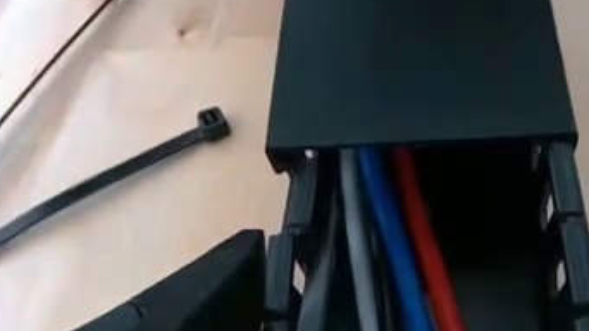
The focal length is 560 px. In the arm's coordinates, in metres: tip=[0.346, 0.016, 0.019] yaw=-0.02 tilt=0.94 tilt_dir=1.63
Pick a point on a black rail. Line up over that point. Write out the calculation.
Black rail: at (417, 7)
Where the gripper would land: (429, 262)
Gap right in the image ≈ 0.001 m
Gap up in the image ≈ 0.040 m
Image right, in the arm's axes = (cos(yaw), sin(yaw)) = (cos(-0.02), sin(-0.02)) = (1.000, -0.020)
Image up, in the arm's axes = (-sin(yaw), cos(yaw)) = (0.020, 1.000)
Move = gap right × image right + gap up × image up = 0.001 × (1.000, -0.020) + 0.040 × (0.020, 1.000) = (0.002, 0.040) m
Target = tip + move = (0.346, 0.016) + (0.002, 0.040) = (0.348, 0.056) m
Length of the move = √(0.002² + 0.040²) = 0.040 m
Lined up to begin with (within 0.02 m)? 0.040 ≥ 0.02, so no
